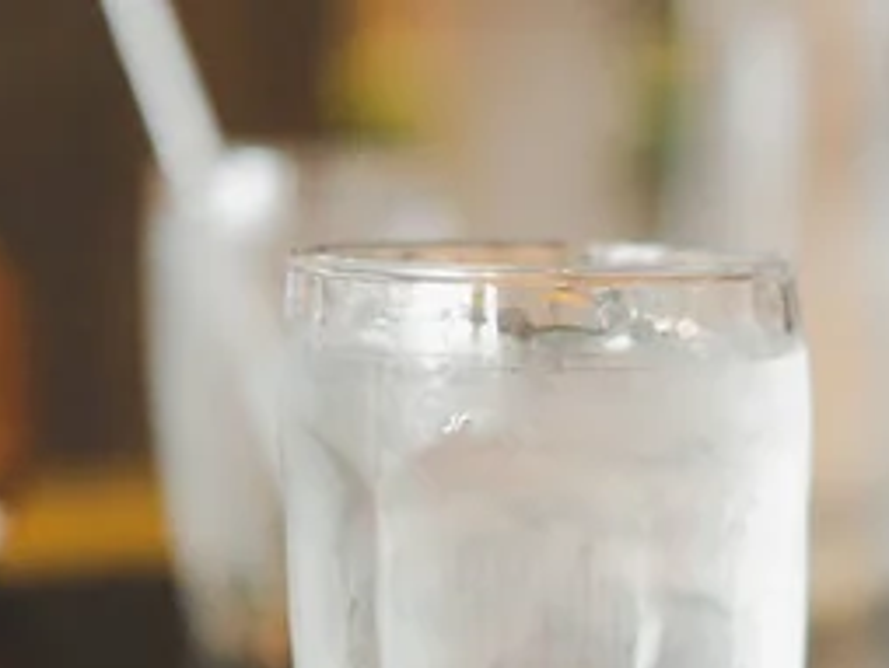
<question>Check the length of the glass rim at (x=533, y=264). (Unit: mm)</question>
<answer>71mm, roughly.</answer>
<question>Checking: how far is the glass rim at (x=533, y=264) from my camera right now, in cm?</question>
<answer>About 62.9cm from the camera.</answer>
